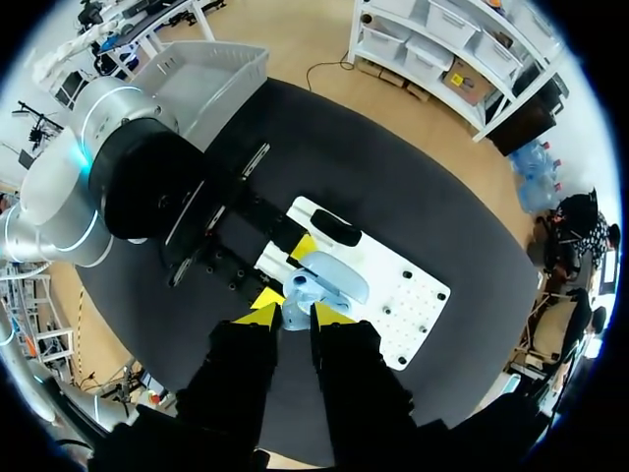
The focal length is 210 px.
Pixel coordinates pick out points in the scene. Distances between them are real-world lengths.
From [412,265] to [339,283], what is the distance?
0.717 feet

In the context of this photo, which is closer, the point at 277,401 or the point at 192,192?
the point at 192,192

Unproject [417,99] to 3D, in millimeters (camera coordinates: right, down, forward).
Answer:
(834, -943, 1123)

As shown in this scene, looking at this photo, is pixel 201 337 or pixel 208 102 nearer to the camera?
pixel 208 102

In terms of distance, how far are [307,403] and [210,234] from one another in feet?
1.070

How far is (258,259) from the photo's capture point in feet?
0.945

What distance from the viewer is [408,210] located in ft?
0.977

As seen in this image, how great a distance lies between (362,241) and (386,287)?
7.8cm

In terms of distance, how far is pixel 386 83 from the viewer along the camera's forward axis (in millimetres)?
1151

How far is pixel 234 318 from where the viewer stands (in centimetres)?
28.4

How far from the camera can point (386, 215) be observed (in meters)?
0.298

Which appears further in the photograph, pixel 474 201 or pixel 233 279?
pixel 474 201

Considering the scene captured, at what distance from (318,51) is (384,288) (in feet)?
5.876

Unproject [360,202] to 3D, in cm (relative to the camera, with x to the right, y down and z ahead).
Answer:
(8.7, -4.1, 30.3)

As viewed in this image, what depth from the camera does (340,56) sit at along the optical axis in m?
1.201

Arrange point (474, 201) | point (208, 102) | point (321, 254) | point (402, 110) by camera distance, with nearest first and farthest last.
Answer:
point (321, 254), point (208, 102), point (474, 201), point (402, 110)

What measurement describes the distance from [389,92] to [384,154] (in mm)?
1272

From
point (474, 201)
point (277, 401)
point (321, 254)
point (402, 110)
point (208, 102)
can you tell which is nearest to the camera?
point (321, 254)

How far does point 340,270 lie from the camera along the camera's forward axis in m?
0.116

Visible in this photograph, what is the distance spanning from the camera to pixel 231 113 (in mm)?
319

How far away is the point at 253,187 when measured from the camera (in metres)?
0.312

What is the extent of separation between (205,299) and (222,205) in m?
0.222

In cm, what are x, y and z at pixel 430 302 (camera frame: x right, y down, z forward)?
(20.4, 11.5, 26.9)
